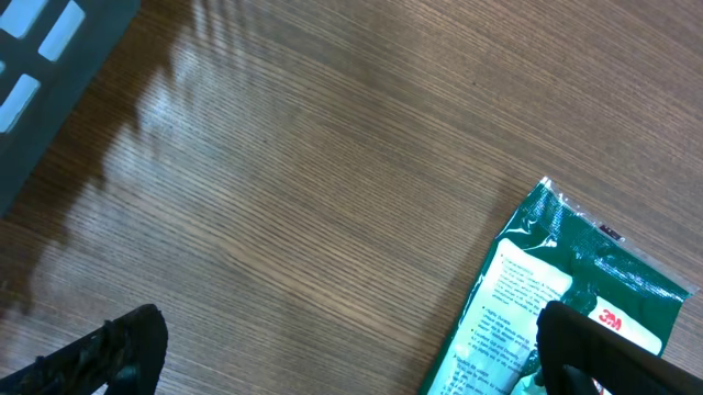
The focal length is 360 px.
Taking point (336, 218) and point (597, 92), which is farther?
point (597, 92)

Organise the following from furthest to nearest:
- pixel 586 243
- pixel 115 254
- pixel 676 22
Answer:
pixel 676 22 > pixel 586 243 > pixel 115 254

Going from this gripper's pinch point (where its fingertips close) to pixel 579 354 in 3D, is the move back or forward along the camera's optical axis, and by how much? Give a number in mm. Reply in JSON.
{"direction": "back", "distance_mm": 19}

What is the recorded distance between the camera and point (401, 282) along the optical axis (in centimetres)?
22.0

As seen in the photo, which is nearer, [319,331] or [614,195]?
[319,331]

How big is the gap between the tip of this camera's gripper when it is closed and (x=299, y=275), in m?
0.120

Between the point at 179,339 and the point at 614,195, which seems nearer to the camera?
the point at 179,339

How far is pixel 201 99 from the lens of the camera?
8.22 inches

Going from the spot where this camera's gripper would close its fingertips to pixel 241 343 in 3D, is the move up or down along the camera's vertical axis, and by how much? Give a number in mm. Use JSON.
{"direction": "down", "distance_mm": 50}

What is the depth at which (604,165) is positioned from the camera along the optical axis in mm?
246

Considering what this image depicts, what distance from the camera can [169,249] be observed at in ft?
0.660

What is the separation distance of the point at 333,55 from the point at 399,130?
0.062 meters

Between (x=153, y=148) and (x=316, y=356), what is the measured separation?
0.503ft

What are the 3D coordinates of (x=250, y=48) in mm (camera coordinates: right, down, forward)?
(-62, -91, 215)

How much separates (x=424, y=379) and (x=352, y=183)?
0.128 meters

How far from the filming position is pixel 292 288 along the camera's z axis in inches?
8.27

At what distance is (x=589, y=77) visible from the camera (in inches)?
9.79

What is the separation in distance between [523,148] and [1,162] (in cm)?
29.1

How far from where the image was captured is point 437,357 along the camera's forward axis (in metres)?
0.220

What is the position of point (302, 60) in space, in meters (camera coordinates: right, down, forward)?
(-0.031, -0.085, 0.219)

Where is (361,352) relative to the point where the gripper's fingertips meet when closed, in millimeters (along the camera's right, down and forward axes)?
(6, 59, 119)

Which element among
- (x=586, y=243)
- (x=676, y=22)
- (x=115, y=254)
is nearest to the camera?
(x=115, y=254)

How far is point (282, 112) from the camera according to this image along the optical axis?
215mm

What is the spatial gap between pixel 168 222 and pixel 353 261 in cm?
10.9

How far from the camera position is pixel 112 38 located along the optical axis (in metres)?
0.198

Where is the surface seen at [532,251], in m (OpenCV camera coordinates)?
(0.114, 0.034, 0.227)

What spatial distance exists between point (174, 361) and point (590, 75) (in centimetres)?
32.6
